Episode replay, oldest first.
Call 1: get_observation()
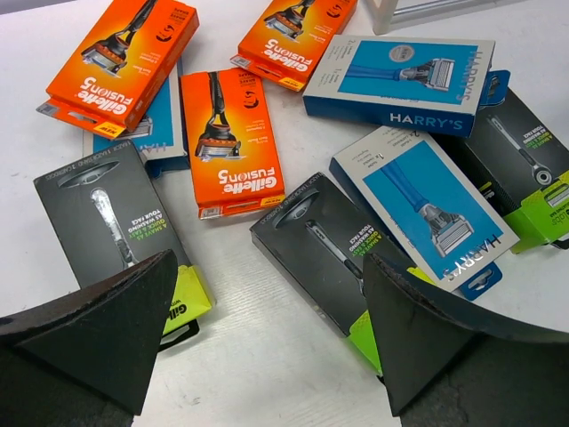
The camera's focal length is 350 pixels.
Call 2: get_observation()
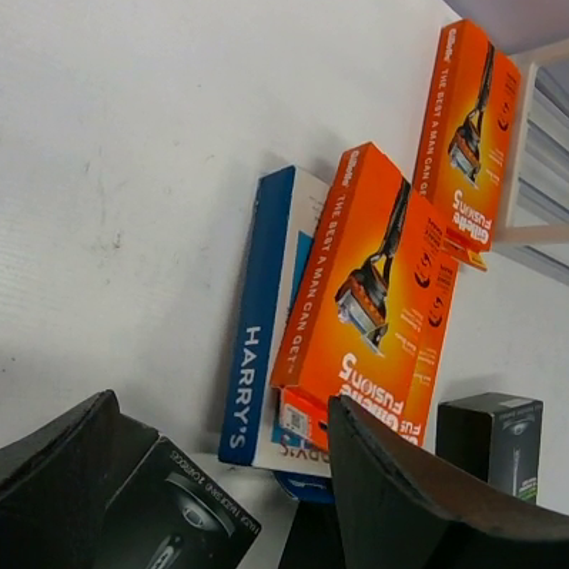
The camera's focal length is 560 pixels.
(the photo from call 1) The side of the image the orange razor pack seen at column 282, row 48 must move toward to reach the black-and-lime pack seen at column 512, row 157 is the right.
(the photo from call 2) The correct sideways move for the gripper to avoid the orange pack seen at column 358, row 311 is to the left.
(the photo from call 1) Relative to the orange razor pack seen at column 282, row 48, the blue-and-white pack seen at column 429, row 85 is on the right in the image.
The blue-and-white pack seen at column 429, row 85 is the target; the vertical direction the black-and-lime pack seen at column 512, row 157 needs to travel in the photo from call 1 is up.
